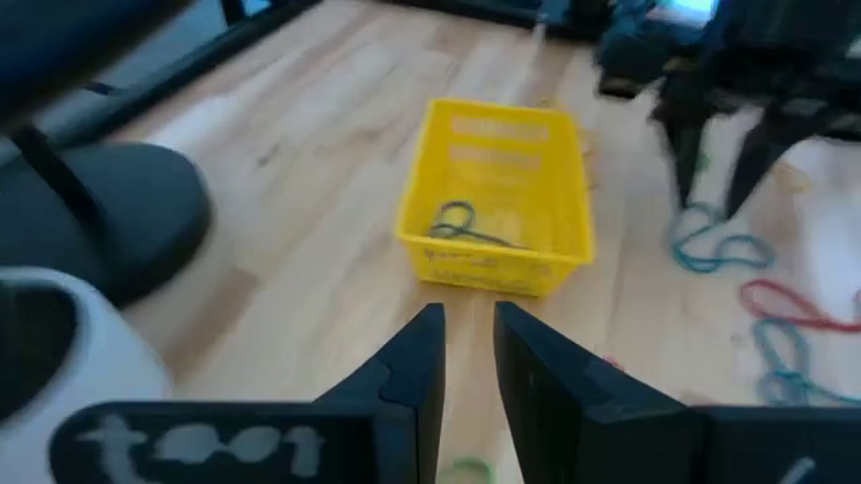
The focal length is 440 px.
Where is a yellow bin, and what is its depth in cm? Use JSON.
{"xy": [494, 196], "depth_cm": 35.3}
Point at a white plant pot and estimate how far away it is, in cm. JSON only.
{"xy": [112, 370], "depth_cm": 19.2}
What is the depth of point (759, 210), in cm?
36.1
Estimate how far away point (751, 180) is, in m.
0.286
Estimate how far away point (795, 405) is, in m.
0.258
